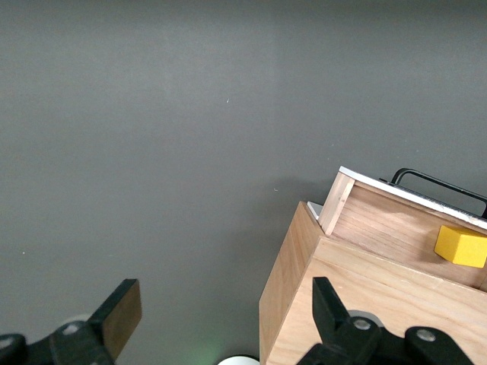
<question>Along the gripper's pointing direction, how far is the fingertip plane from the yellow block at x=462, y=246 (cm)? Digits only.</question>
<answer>28.3</answer>
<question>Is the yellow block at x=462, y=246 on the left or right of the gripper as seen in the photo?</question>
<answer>right</answer>
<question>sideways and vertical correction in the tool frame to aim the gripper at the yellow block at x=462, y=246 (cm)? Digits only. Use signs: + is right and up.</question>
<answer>34.4, -5.7</answer>
